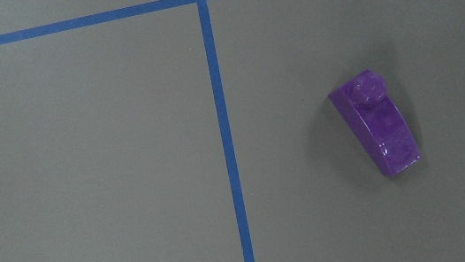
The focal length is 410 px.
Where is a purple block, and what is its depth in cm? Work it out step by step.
Location: (377, 122)
Opposite edges: (350, 80), (409, 165)
Apparent size = √((409 - 350)² + (165 - 80)²) = 103 px
Physical size ≈ 9.3 cm
Depth = focal length × physical size / apparent size = 410 × 9.3 / 103 = 37.0 cm
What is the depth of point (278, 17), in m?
0.402
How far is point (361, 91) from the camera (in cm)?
34.4
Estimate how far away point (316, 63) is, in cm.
39.9
